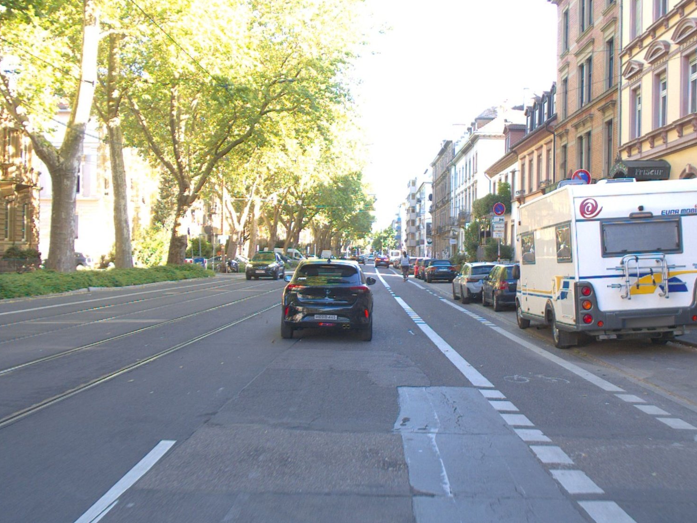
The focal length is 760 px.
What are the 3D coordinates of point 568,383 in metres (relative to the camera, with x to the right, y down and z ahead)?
(2.84, 1.51, 9.69)

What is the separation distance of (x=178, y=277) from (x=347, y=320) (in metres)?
30.5

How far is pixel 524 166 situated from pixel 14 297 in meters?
34.0

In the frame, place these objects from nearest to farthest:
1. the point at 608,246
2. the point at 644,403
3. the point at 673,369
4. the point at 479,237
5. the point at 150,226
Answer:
1. the point at 644,403
2. the point at 673,369
3. the point at 608,246
4. the point at 479,237
5. the point at 150,226

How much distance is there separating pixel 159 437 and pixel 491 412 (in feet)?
10.9

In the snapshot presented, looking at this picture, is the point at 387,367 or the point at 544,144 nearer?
the point at 387,367

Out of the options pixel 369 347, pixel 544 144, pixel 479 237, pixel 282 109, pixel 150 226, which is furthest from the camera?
pixel 150 226

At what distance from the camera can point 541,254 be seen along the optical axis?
14829mm

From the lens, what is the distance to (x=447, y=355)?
40.2 ft

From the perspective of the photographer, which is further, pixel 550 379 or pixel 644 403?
pixel 550 379

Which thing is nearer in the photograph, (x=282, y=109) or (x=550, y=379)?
(x=550, y=379)

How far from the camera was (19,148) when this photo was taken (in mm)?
47758

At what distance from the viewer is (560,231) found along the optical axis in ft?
43.7

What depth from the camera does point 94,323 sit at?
1663cm

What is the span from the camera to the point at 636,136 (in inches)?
1120

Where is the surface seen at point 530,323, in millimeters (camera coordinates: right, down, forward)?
(4345, 1407, 17950)

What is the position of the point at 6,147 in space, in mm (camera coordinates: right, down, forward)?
(-20407, -6480, 46342)

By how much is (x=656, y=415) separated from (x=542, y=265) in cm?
722

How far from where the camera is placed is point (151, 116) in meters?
55.3

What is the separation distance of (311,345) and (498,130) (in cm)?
5837

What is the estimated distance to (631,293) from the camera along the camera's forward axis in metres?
11.9

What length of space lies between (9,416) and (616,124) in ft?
91.2

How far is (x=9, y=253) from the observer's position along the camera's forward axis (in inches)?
1765
